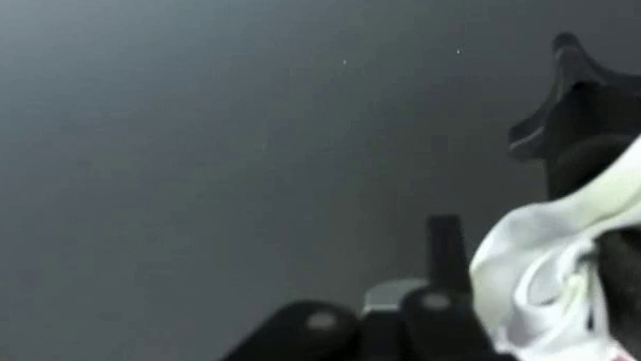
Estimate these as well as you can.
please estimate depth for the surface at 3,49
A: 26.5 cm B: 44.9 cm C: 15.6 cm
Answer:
B
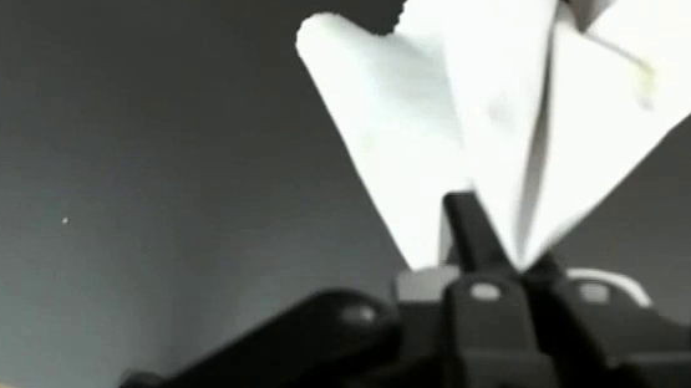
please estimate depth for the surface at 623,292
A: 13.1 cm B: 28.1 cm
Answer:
A
